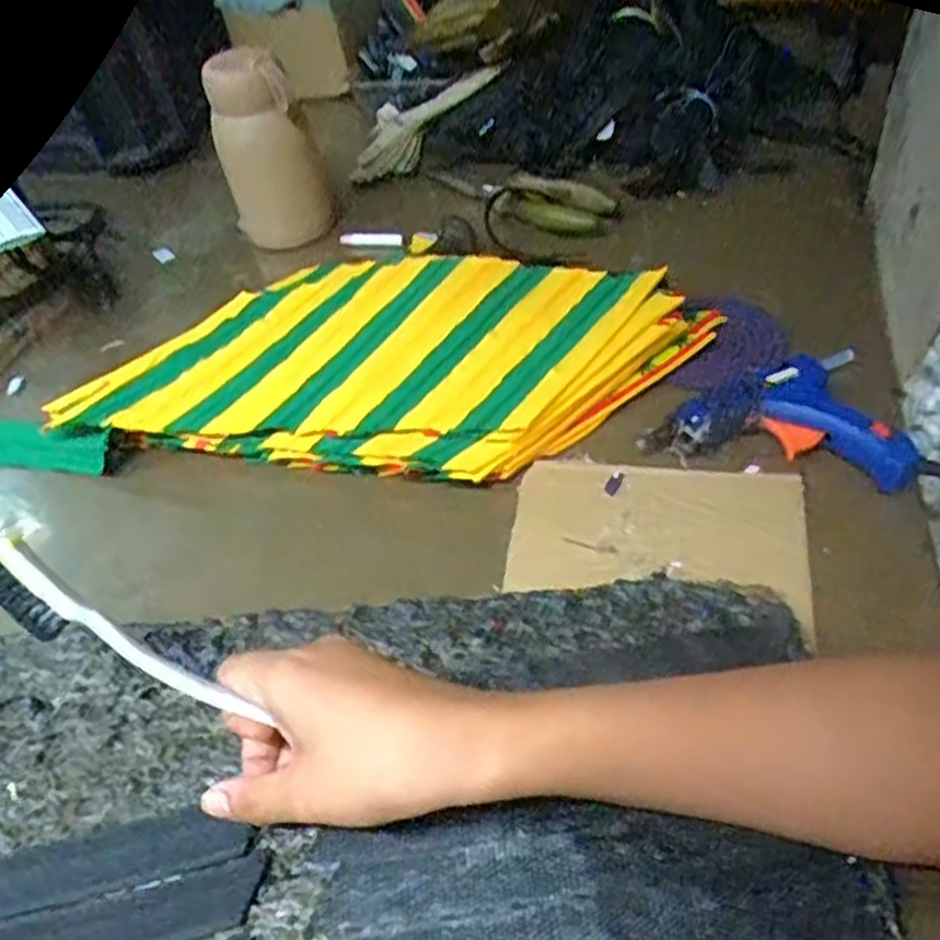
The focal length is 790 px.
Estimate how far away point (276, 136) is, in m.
0.599
